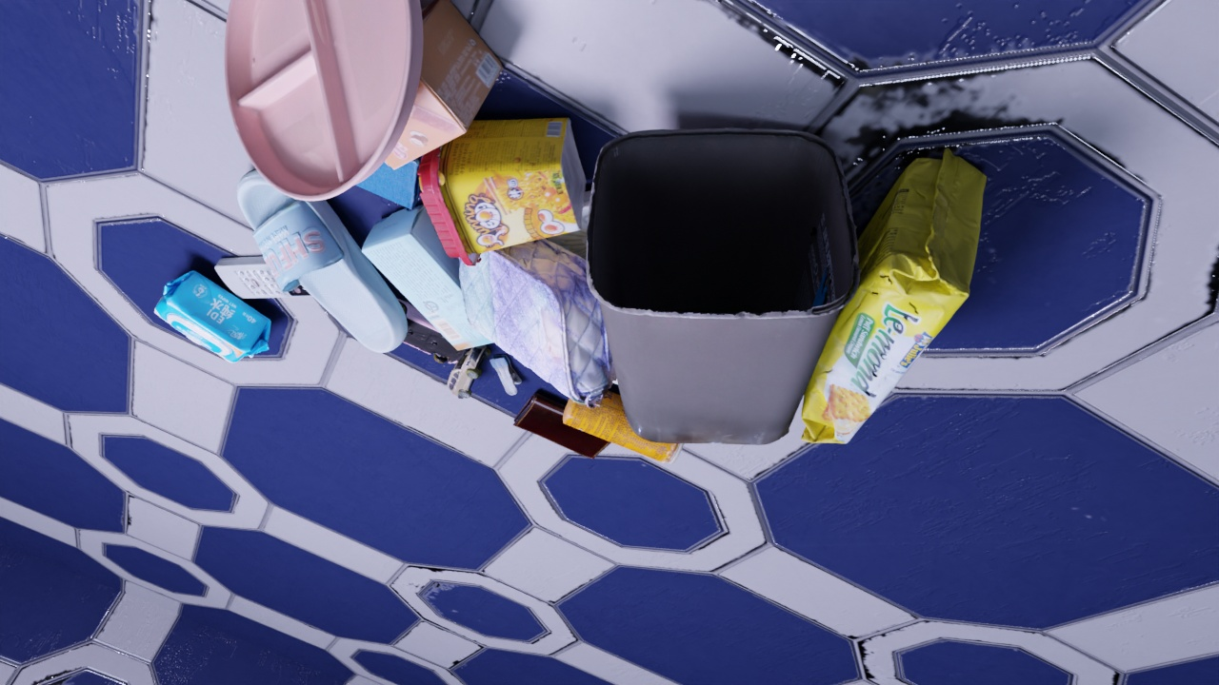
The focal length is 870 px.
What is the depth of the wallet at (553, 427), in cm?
114.9
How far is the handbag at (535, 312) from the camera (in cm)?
85.1
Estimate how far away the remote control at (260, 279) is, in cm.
105.3
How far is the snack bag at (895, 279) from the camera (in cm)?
73.9
